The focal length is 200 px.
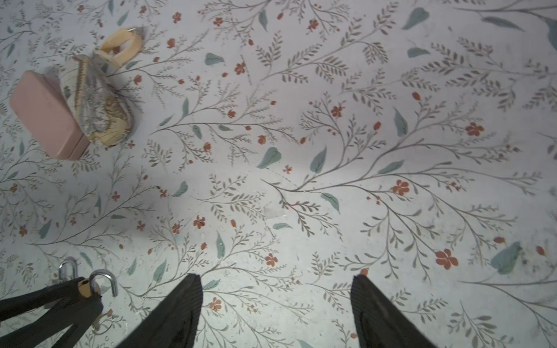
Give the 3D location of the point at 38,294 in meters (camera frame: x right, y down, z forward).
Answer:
(-0.179, 0.084, 0.151)

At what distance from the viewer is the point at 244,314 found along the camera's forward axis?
0.243 metres

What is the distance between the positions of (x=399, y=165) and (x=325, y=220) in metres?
0.099

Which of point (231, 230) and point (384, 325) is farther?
point (231, 230)

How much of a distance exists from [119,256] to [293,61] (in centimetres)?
34.9

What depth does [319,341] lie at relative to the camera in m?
0.222

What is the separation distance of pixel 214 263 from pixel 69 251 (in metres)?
0.246

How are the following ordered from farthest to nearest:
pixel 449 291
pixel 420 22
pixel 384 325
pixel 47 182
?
pixel 47 182, pixel 420 22, pixel 449 291, pixel 384 325

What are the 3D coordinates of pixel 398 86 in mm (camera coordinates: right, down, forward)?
(136, -93, 230)

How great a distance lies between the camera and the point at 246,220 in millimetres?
254

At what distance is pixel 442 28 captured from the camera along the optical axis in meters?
0.226

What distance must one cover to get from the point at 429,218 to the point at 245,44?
0.982 feet

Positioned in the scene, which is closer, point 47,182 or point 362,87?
point 362,87

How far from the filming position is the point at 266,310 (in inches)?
9.37

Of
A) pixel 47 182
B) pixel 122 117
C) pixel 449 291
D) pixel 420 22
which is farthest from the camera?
pixel 47 182

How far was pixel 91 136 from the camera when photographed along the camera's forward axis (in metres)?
0.280

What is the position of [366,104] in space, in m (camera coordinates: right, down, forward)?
(0.102, -0.076, 0.236)

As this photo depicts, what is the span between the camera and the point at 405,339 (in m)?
0.061

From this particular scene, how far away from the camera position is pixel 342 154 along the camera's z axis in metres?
0.236

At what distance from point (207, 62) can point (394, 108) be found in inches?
9.99

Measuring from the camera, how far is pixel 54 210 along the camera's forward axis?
1.070ft

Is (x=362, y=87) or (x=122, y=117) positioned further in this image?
(x=122, y=117)

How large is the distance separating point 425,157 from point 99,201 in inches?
17.38
